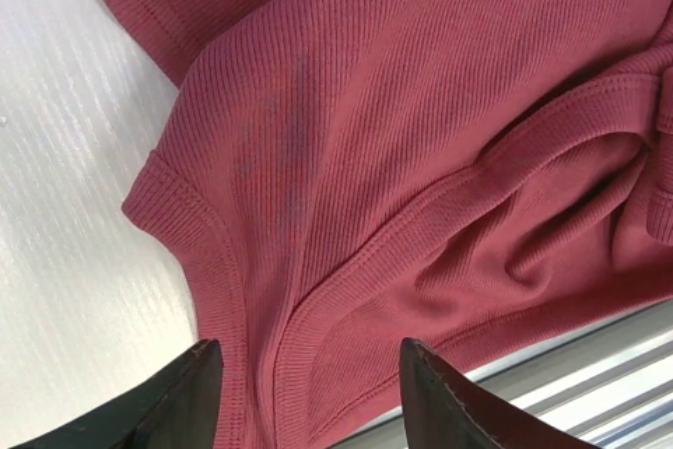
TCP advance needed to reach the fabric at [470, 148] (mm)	85
